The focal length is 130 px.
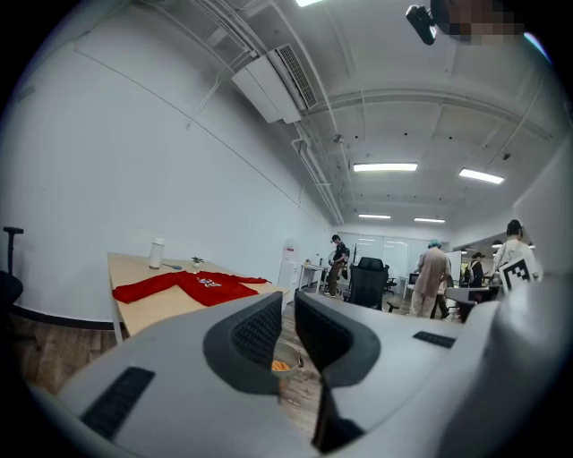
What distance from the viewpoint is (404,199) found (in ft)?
14.01

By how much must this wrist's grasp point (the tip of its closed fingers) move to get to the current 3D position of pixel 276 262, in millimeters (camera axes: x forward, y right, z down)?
(2435, -261, 603)

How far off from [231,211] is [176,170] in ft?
2.54

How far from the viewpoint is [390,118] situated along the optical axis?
67.98 inches

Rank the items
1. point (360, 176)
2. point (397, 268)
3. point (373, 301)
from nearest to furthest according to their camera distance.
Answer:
point (373, 301), point (360, 176), point (397, 268)

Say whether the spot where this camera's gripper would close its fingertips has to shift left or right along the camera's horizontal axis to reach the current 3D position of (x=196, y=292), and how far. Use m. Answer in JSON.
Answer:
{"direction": "left", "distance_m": 0.446}

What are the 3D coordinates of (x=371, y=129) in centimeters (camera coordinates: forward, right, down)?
(212.8, 165.4, -201.7)

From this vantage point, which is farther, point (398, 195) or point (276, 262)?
point (398, 195)

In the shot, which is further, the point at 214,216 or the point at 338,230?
the point at 338,230

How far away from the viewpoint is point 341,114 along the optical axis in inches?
79.71

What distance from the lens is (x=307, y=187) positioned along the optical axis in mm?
3552

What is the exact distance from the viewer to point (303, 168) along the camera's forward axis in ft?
10.82

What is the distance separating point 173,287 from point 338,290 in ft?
14.40

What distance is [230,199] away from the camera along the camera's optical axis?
5.193ft

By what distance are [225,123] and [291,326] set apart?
2816mm

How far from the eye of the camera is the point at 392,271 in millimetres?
4397

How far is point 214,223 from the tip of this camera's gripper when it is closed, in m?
1.57

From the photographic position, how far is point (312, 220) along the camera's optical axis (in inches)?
157.35

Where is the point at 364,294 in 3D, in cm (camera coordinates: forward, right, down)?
(150.6, 96.8, 85.4)

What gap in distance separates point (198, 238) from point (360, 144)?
354.7cm

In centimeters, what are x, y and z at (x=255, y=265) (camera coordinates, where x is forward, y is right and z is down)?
(205.3, -53.0, 58.0)

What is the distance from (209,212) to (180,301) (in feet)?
3.76

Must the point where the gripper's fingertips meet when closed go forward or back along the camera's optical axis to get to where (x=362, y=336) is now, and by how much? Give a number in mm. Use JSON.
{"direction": "back", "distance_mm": 60}

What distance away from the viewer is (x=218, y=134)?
130.2cm

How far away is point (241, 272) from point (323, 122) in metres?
3.11

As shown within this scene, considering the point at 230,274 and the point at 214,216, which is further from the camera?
the point at 214,216

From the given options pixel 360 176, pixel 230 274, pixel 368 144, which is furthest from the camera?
pixel 360 176
